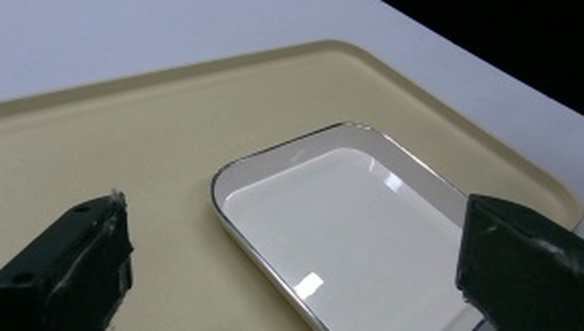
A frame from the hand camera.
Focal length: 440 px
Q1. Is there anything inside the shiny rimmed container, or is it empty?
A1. It looks empty

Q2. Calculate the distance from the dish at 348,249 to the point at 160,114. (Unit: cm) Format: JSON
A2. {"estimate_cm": 16.0}

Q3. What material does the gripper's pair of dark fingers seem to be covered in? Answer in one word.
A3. Rubber

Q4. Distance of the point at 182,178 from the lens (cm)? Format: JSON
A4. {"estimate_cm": 26.4}

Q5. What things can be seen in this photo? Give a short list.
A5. White tray, beige tray, pale table, two black gripper fingers

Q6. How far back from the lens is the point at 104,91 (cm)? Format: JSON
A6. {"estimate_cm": 30.0}

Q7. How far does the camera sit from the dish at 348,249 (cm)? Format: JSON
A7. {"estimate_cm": 25.8}

